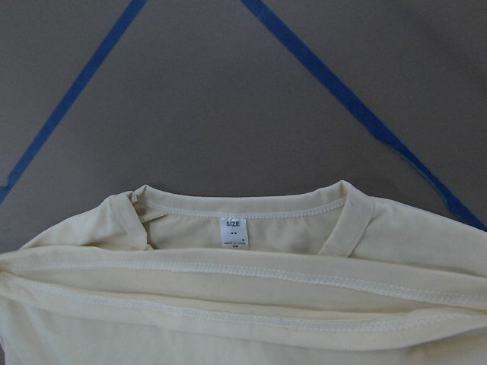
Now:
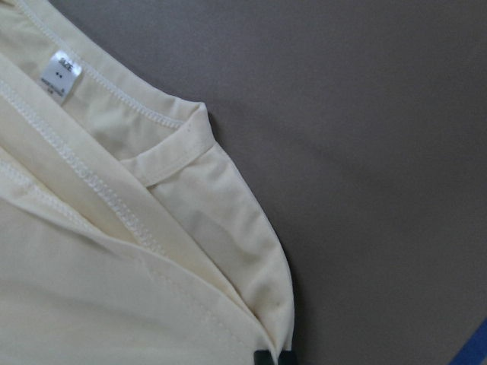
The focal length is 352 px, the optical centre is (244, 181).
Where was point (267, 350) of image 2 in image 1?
out of view
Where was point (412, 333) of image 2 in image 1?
out of view
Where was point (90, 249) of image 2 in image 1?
out of view
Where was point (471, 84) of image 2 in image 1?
out of view
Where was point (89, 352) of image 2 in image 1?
out of view
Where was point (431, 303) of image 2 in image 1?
out of view
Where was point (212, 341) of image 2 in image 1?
out of view
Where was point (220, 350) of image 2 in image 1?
out of view
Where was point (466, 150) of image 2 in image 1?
out of view
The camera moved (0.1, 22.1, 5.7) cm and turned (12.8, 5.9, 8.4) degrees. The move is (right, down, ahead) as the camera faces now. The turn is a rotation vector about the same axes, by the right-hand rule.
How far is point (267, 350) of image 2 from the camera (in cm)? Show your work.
Same point in image 1: out of view, so can't triangulate
Depth by eye ≈ 15.8 cm
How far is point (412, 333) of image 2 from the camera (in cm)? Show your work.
Same point in image 1: out of view, so can't triangulate
Depth by eye ≈ 16.3 cm
